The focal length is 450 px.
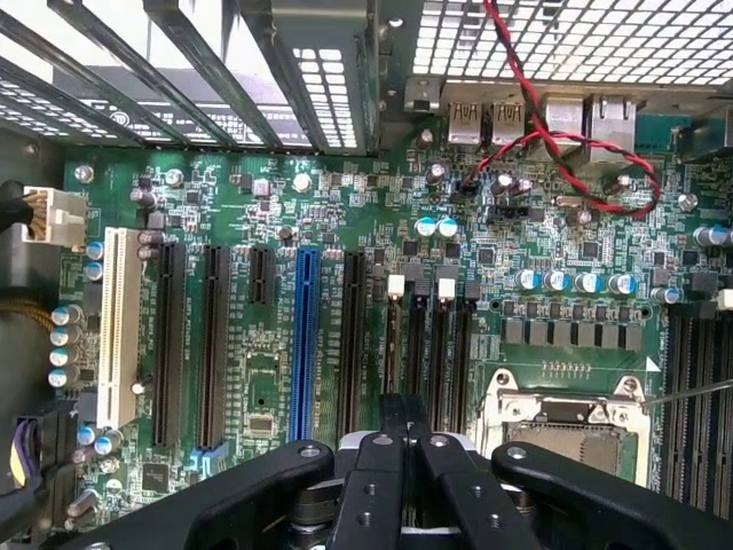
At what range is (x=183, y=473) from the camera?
0.205 meters

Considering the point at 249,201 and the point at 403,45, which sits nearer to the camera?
the point at 403,45

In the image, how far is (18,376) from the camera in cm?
19.1

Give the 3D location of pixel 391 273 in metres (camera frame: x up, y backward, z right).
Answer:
(0.003, -0.201, 0.011)

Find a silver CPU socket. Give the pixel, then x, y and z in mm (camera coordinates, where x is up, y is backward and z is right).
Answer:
[568,418], at (-62, -199, 90)

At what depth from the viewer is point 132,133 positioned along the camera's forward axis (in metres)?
0.187

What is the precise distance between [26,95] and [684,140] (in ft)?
0.832

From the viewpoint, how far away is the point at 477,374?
200 mm

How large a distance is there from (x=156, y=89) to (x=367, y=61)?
7.0cm

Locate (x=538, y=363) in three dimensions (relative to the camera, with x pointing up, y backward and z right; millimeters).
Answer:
(-37, -199, 77)

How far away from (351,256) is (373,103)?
0.221ft

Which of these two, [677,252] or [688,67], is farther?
[677,252]

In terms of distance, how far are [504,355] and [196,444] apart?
0.140 meters

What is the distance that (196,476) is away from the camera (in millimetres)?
204

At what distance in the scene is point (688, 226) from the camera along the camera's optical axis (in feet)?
0.649

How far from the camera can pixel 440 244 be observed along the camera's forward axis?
0.200 meters

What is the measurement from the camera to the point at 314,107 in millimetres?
144

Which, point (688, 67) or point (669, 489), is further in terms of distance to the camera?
point (669, 489)
